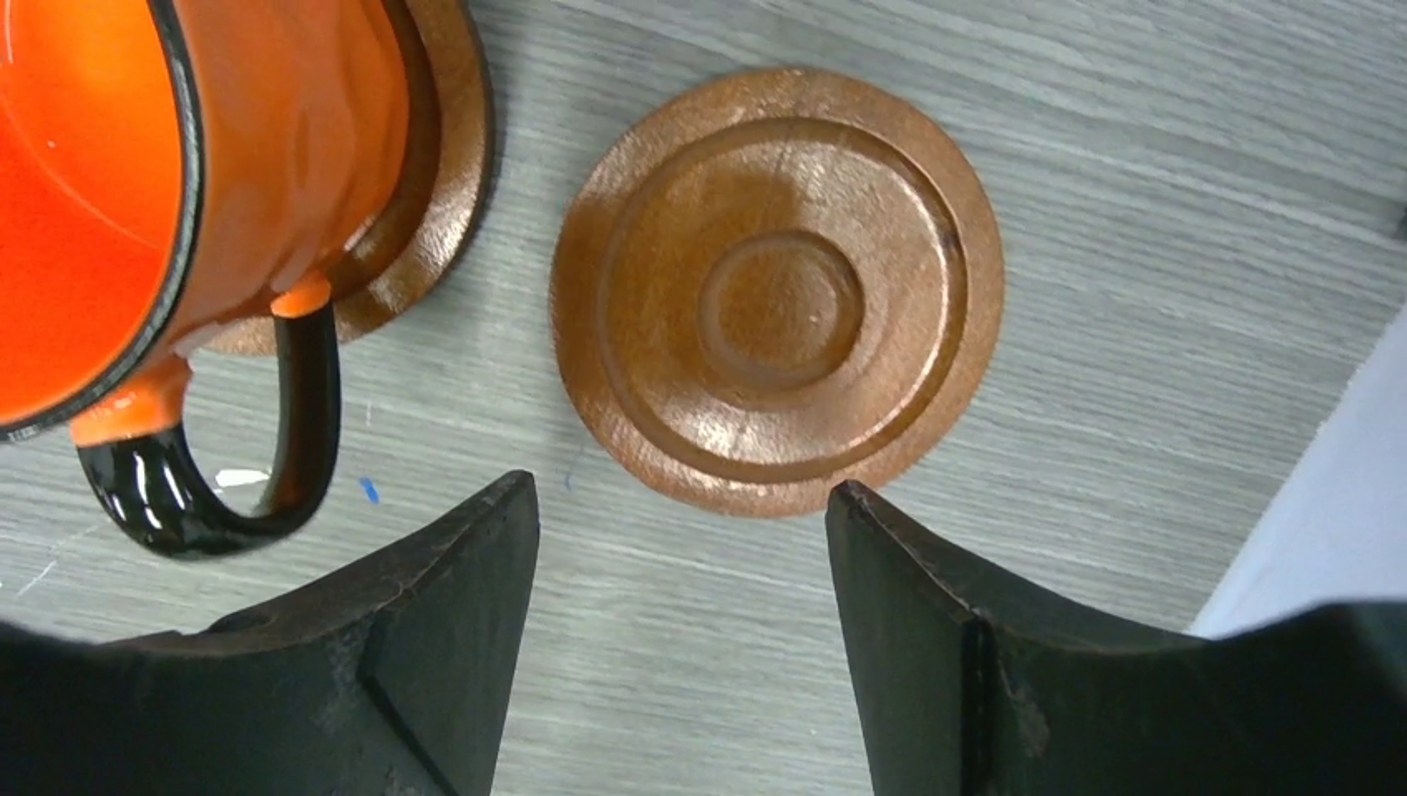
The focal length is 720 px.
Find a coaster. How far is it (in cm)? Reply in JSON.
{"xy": [778, 264], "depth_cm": 17.2}
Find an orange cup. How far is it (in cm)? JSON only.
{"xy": [203, 116], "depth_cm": 7.7}
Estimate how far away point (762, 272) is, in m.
0.173
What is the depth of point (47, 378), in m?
0.089
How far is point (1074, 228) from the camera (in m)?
0.177
